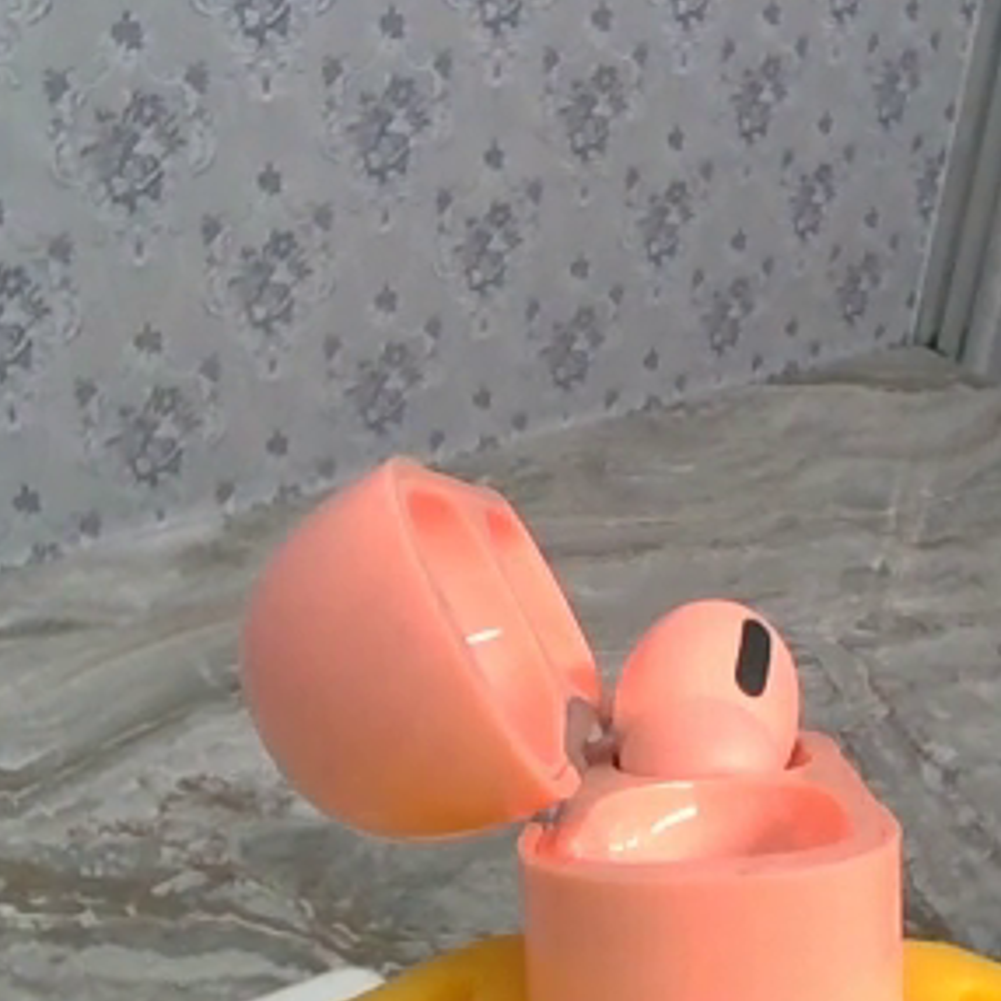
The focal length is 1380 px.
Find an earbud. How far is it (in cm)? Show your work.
Pixel: (705, 705)
Edges: (617, 689), (799, 689)
Size in pixels = 799 − 617 = 182 px
Real size ≈ 1.2 cm
Depth = focal length × real size / size in pixels = 1380 × 1.2 / 182 = 9.1 cm
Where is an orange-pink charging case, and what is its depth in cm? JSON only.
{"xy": [715, 918], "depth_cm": 6.7}
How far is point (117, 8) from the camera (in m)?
0.52
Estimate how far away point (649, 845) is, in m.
0.08
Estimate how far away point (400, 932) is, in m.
0.43
